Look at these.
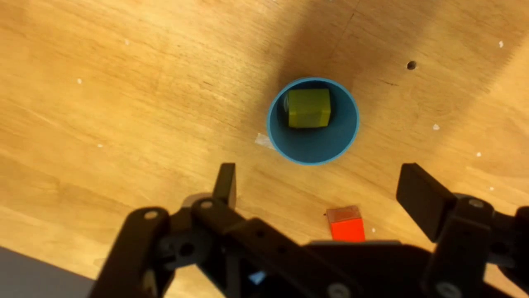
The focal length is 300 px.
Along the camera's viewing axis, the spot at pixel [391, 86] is 0.33 metres out.
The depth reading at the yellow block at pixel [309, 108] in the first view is 0.31 metres.
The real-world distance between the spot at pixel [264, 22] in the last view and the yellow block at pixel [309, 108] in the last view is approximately 0.10 metres.
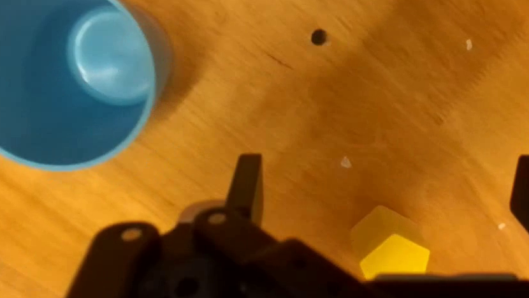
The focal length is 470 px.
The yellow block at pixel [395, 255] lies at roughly 0.26 metres from the camera.
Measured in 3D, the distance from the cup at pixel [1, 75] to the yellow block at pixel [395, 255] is 0.22 metres.
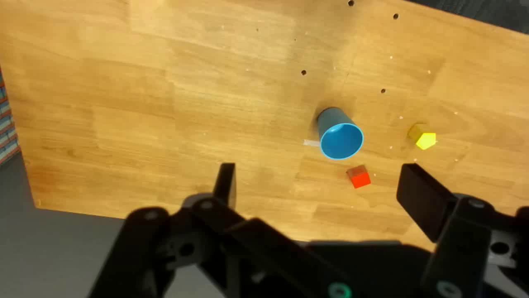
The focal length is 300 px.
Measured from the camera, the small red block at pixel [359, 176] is 0.68 metres away.
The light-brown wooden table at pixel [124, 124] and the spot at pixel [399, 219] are 0.70 metres apart.
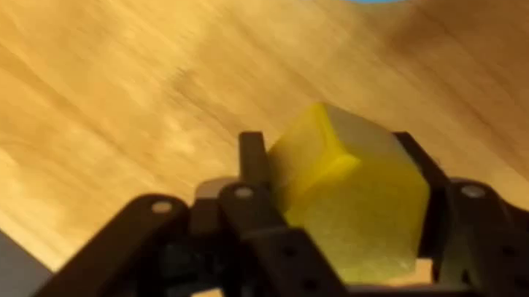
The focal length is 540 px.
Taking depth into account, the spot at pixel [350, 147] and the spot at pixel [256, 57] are 0.19 metres apart.
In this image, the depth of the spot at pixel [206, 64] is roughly 0.32 metres.
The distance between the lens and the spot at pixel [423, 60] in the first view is 0.32 metres.
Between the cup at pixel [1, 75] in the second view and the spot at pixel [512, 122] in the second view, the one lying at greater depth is the spot at pixel [512, 122] in the second view.
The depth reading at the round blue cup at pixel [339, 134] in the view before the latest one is 0.62 metres.
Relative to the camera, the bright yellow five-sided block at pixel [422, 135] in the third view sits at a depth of 0.61 metres.
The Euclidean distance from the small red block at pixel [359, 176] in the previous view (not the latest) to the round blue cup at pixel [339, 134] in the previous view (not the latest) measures 0.12 metres.
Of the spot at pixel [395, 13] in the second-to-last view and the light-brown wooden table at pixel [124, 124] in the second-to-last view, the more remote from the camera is the light-brown wooden table at pixel [124, 124] in the second-to-last view.
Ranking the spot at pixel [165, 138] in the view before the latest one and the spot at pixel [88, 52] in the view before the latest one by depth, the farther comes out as the spot at pixel [165, 138] in the view before the latest one.
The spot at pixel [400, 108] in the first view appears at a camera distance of 0.34 metres.
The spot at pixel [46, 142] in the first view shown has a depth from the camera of 0.39 metres.
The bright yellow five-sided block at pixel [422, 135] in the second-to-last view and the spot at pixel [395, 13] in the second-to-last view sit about 0.24 metres from each other.
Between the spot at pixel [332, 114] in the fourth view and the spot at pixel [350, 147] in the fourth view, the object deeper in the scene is the spot at pixel [332, 114] in the fourth view.
